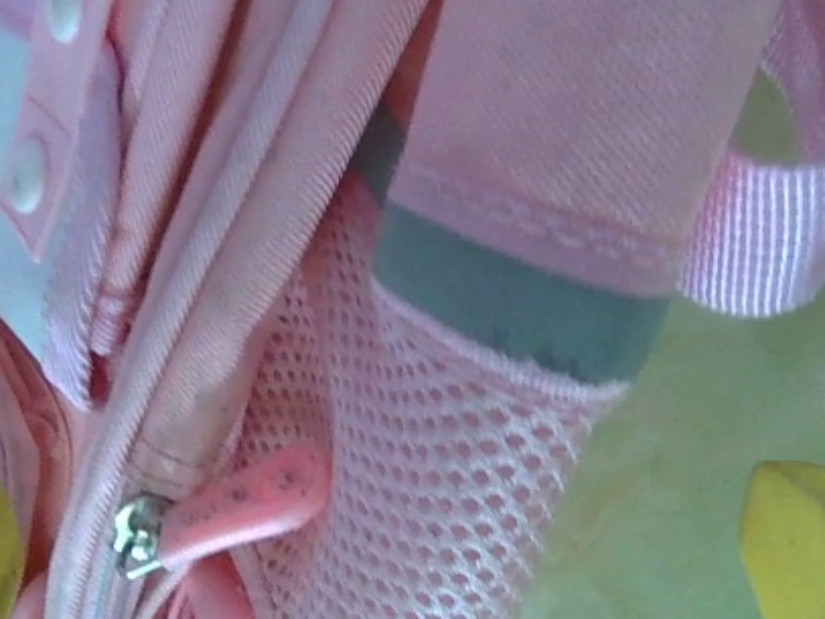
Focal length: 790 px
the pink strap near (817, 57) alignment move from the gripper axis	right: 5.5 centimeters and up: 4.8 centimeters
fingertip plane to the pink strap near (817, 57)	2.7 centimeters
